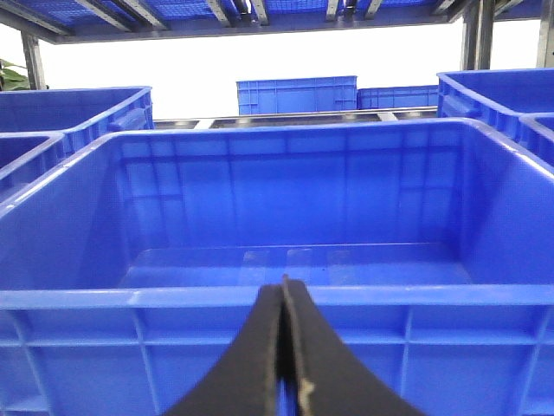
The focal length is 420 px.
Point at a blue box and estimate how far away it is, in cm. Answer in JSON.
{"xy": [421, 95], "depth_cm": 168.2}
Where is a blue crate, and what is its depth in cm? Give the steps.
Pixel: (306, 94)
Edge pixels: (238, 98), (356, 92)
Size in pixels = √((356 − 238)² + (98 − 92)²) = 118 px
Physical size ≈ 40.0 cm
Distance = focal length × physical size ÷ size in pixels = 420 × 40.0 ÷ 118 = 142.4 cm
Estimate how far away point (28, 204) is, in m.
0.341
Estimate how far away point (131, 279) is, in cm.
49.8
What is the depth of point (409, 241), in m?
0.531
